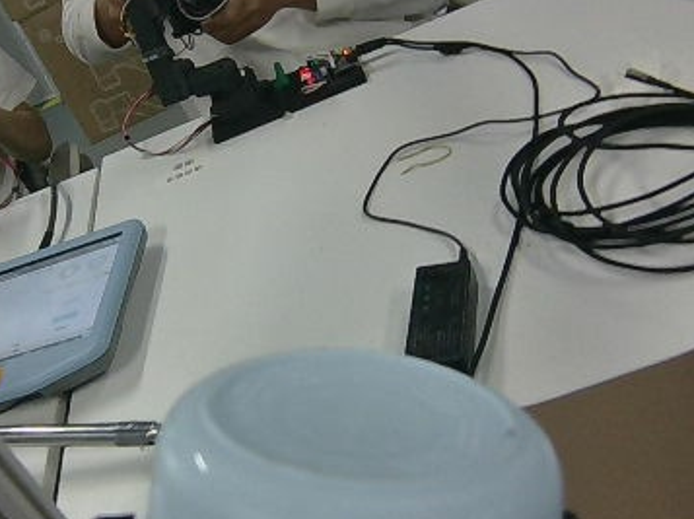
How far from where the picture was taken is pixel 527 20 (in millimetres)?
1046

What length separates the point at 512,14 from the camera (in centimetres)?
106.7

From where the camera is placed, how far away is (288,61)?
4.300ft

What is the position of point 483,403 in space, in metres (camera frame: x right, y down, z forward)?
(0.020, 0.021, 0.138)

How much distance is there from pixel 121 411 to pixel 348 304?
21.6cm

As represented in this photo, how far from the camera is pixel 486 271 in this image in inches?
29.70

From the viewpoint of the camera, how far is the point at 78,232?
1.031 metres

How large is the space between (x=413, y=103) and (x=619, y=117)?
0.240 m

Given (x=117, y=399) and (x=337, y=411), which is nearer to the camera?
(x=337, y=411)

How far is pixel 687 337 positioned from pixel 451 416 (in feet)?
1.811

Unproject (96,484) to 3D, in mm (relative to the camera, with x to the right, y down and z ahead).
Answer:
(-200, 180, 712)

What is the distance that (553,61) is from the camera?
96.0cm

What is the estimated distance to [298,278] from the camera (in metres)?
0.828

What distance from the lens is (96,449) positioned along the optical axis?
2.440 feet

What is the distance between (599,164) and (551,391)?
0.249m

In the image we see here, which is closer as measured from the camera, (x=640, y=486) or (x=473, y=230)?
(x=640, y=486)

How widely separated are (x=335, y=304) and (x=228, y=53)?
2.145 feet

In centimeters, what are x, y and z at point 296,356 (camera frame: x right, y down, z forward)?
(-0.8, 1.6, 14.6)

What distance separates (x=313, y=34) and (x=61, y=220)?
48.8cm

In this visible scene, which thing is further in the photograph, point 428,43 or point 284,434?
point 428,43

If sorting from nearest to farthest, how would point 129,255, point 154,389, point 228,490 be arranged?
1. point 228,490
2. point 154,389
3. point 129,255

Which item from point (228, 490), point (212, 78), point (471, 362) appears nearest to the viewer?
point (228, 490)

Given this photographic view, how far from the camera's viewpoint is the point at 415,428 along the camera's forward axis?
0.130 metres
